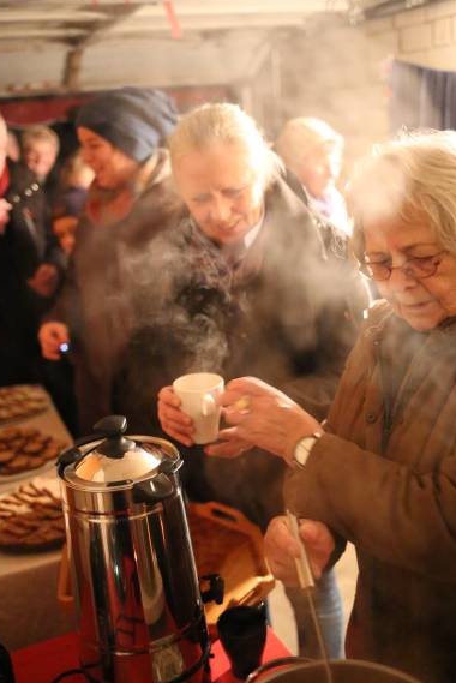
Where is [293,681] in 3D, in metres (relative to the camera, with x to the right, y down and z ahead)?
(0.08, 0.40, 0.76)

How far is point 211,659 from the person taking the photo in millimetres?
1127

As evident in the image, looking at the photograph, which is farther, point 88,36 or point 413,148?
point 88,36

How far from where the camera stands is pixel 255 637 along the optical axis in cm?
103

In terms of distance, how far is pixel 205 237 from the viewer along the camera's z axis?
1.45 m

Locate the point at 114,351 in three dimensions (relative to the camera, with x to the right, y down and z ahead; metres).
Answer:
(-0.33, 0.03, 1.90)

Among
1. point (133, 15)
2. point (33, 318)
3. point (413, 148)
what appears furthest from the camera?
point (33, 318)

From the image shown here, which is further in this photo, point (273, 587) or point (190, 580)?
point (273, 587)

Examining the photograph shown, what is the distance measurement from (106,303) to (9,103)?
3.35 ft

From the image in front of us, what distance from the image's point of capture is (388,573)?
1116 millimetres

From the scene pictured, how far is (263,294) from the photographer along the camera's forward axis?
1.44 m

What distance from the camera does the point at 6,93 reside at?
2144mm

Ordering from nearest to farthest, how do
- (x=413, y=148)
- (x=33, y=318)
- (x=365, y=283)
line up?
(x=413, y=148) → (x=365, y=283) → (x=33, y=318)

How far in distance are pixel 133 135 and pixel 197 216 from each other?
87 cm

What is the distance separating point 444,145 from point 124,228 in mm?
1194

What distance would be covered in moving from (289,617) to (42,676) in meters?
1.10

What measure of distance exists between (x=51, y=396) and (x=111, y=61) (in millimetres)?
1404

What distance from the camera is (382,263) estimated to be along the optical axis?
1.01 m

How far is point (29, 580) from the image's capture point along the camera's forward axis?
1541mm

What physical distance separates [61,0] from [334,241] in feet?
2.49

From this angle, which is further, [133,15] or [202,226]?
[133,15]

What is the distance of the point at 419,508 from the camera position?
93 centimetres

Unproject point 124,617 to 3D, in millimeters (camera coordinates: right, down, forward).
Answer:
(-157, 418, 984)
